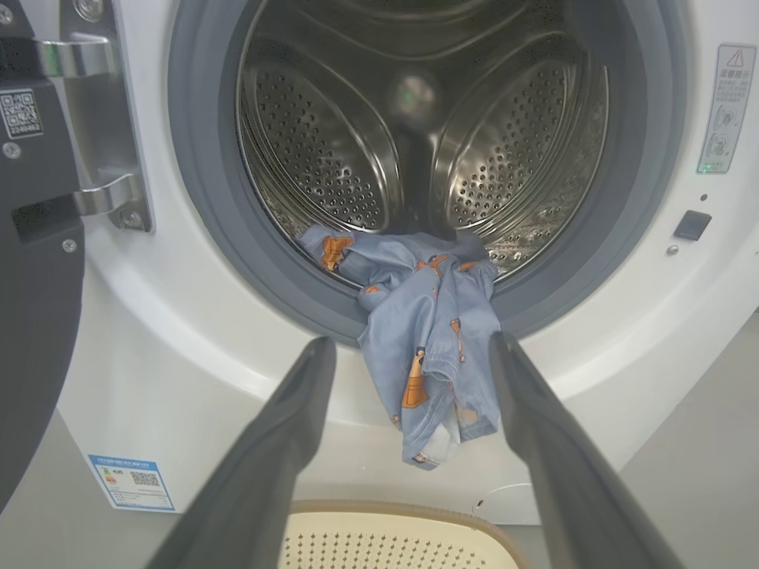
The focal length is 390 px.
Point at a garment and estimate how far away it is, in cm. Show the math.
Position in the image: (424, 275)
Endpoints: (388, 236), (483, 435)
Size in pixels = √((483 - 388)² + (435 - 236)²) = 221 px
True size ≈ 19.4 cm
Depth = focal length × true size / size in pixels = 390 × 19.4 / 221 = 34.2 cm
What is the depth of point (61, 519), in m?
0.413
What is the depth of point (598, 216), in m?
0.291
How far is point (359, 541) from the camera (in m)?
0.389
